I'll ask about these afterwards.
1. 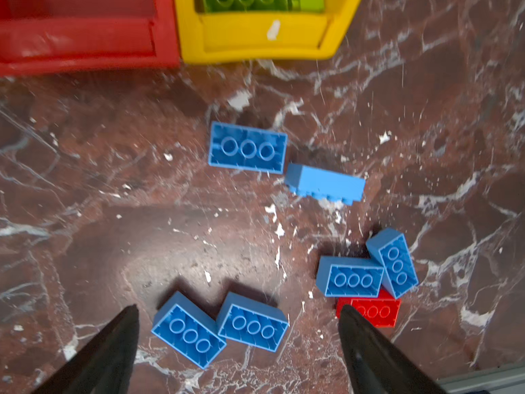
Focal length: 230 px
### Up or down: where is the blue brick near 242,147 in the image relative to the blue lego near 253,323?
up

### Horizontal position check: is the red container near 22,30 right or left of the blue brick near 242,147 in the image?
left

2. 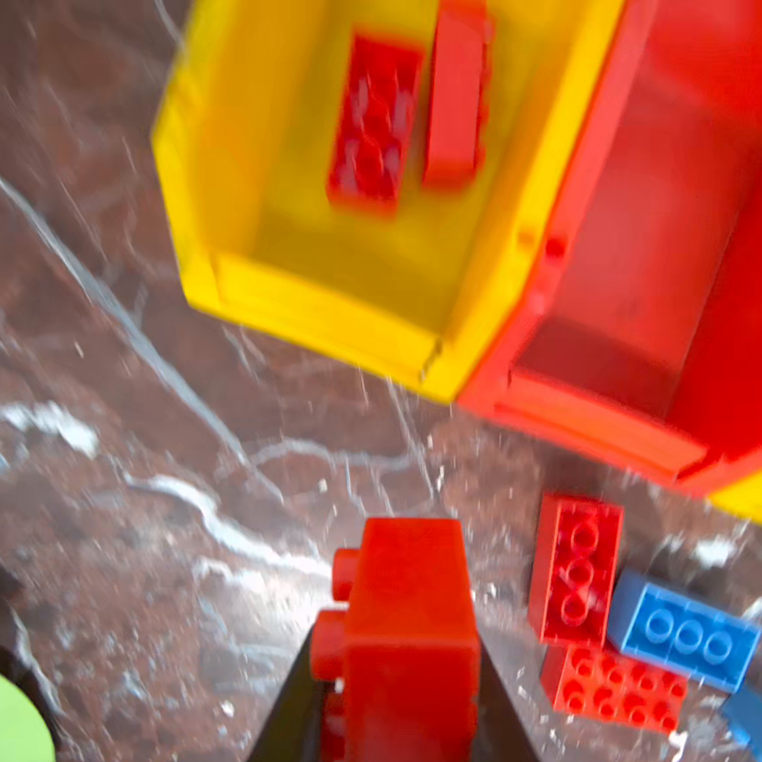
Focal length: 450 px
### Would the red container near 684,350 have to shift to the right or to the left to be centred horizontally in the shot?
left

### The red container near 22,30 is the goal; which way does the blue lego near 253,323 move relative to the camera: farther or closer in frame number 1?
closer

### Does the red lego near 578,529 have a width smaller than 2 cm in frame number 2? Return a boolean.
false

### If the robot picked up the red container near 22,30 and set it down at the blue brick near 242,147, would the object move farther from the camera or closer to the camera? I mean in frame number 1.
farther

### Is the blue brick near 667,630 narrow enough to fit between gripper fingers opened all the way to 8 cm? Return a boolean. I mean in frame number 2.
true

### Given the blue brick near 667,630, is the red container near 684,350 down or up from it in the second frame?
up

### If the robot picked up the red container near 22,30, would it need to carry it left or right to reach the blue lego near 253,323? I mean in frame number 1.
right

